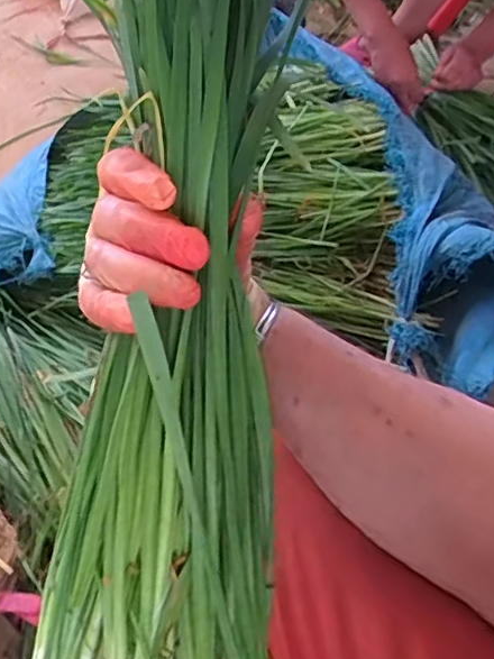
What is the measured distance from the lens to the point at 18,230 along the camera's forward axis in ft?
2.927

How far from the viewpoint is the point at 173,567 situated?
0.313 m

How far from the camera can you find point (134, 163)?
0.965 feet

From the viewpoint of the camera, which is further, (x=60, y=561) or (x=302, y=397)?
(x=302, y=397)

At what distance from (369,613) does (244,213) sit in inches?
9.38

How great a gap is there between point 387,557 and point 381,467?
0.060 metres

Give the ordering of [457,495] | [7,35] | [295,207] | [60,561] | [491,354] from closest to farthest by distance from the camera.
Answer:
1. [60,561]
2. [457,495]
3. [491,354]
4. [295,207]
5. [7,35]

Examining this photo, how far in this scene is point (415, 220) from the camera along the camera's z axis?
2.654ft

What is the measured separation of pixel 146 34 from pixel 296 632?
1.142 feet

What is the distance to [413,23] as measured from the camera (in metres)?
1.269

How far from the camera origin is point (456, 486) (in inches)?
14.52

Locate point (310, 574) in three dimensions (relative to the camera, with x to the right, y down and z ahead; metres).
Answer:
(0.033, 0.135, 0.416)

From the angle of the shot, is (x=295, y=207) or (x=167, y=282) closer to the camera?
(x=167, y=282)

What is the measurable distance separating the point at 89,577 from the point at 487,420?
228 millimetres

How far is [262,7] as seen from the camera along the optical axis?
0.961ft

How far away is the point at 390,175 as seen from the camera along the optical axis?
33.81 inches

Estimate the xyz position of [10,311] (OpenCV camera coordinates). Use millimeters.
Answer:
(-308, -24, 817)

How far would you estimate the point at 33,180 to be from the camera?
0.985 meters

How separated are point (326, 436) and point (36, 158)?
2.683ft

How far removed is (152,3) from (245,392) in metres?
0.191

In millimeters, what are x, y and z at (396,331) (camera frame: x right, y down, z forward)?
(157, -5, 733)

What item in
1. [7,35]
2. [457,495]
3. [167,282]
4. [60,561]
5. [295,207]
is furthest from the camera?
[7,35]

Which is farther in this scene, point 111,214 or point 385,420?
point 385,420
